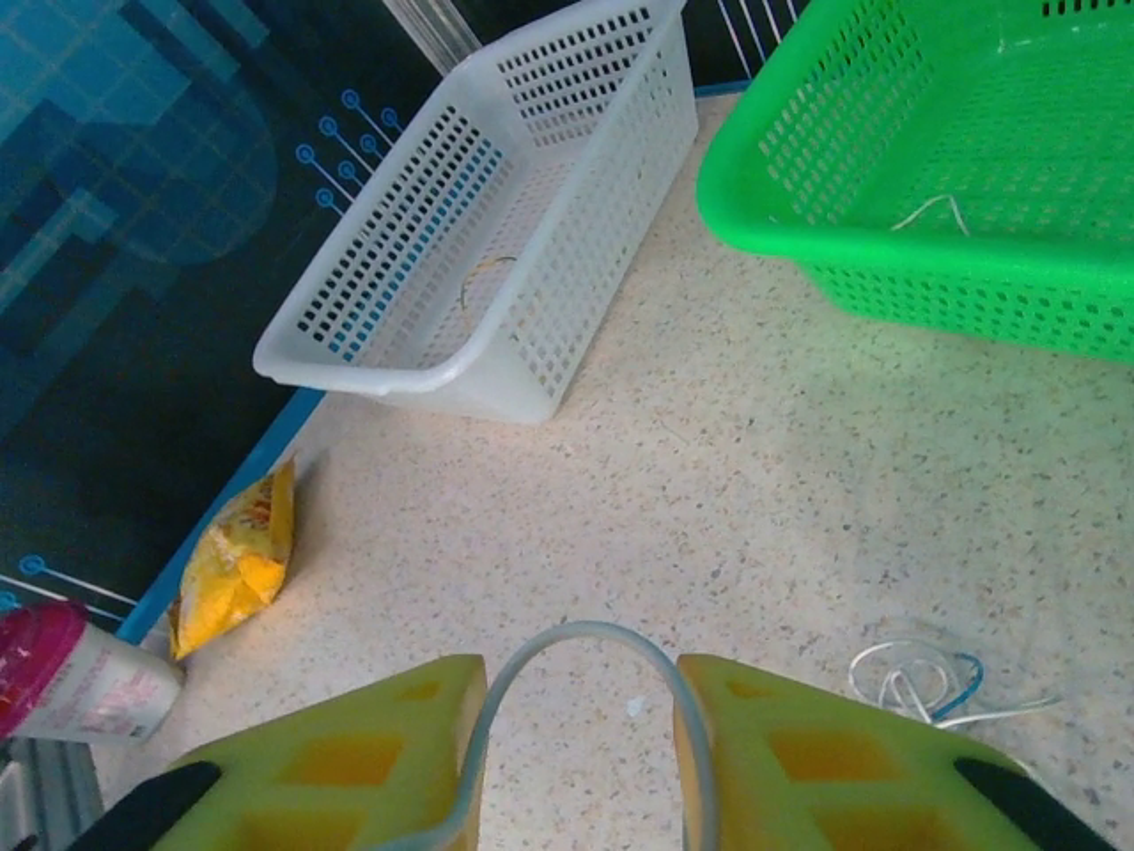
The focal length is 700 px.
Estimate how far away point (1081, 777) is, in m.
0.217
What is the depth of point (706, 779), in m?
0.072
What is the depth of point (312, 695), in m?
0.438
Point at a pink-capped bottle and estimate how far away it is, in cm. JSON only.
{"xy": [71, 674], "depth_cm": 45.9}
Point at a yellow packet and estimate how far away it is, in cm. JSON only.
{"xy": [241, 559], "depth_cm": 49.0}
